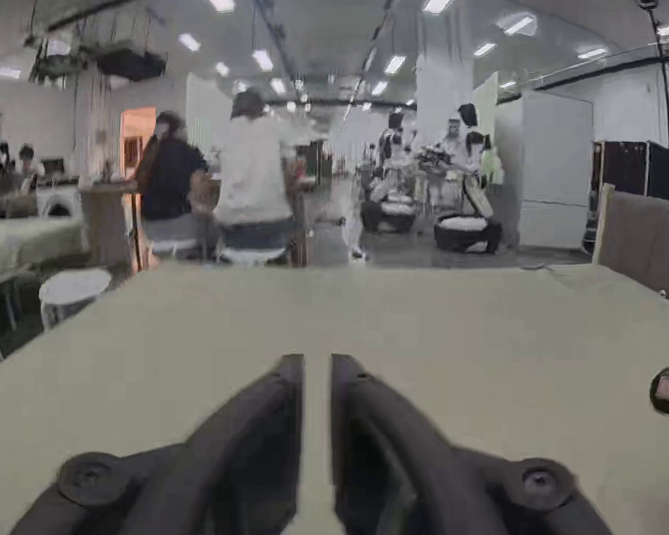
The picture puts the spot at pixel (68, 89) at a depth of 13.9 ft.
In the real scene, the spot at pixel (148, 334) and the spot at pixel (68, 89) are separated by 25.6 ft, point to point.
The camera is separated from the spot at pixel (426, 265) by 8.6 ft.
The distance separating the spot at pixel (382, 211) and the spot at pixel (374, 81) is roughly 16.7 ft.
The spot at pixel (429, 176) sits 12.7 ft from the camera.
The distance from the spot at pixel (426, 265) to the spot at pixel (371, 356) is 7.1 ft.
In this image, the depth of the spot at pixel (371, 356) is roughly 2.0 ft.
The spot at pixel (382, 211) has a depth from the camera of 12.0 ft.
